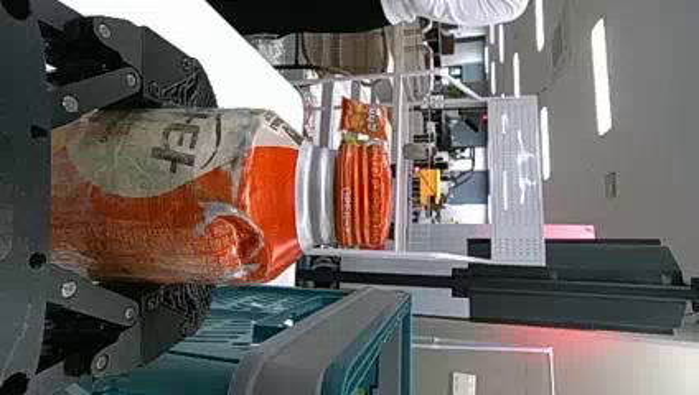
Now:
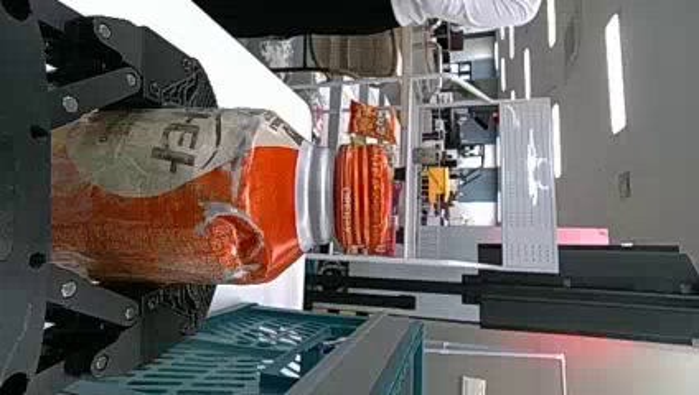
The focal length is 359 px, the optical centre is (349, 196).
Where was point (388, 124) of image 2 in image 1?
[379, 121]
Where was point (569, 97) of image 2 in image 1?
[557, 98]
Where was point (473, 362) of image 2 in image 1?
[463, 357]
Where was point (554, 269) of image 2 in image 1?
[541, 262]
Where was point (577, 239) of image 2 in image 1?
[564, 234]
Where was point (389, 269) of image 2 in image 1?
[382, 264]
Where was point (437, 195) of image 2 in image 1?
[428, 196]
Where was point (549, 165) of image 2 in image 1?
[537, 163]
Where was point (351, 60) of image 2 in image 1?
[343, 58]
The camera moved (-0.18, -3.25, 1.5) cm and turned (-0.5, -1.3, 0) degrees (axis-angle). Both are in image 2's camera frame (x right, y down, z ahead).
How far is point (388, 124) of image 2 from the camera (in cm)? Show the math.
In image 1: (379, 121)
Lens distortion: small
Corrected for the turn = (379, 121) rotated by (0.5, 1.3, 0) degrees = (387, 118)
Disparity in y = 118 - 124 = -6 px, too small to triangulate
Depth by eye ≈ 158.7 cm
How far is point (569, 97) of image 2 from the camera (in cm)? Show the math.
In image 1: (557, 98)
Lens distortion: small
Corrected for the turn = (557, 98) rotated by (0.5, 1.3, 0) degrees = (569, 93)
Disparity in y = 93 - 97 = -4 px, too small to triangulate
Depth by eye ≈ 518.0 cm
